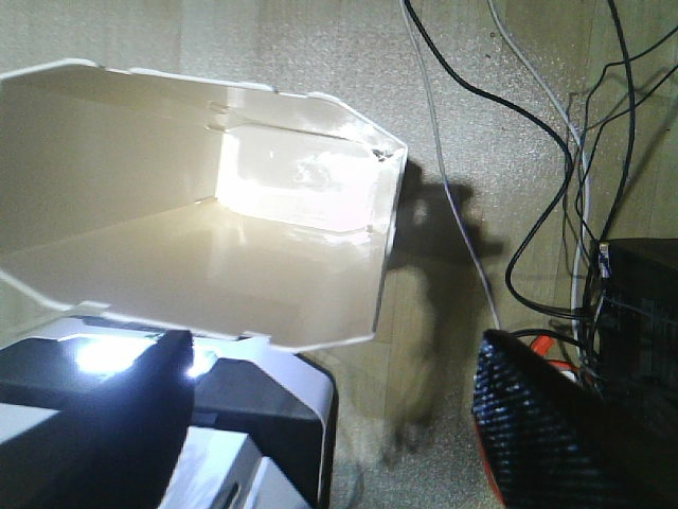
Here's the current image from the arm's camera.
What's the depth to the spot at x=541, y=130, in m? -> The spot at x=541, y=130 sits about 0.789 m away.
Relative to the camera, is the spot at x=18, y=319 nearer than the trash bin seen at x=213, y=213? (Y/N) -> N
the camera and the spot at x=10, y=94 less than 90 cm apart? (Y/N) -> Y
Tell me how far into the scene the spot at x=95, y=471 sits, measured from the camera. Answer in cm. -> I'd say 6.8 cm.
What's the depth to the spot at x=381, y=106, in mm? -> Roughly 794 mm from the viewpoint.
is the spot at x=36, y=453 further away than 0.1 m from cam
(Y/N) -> N
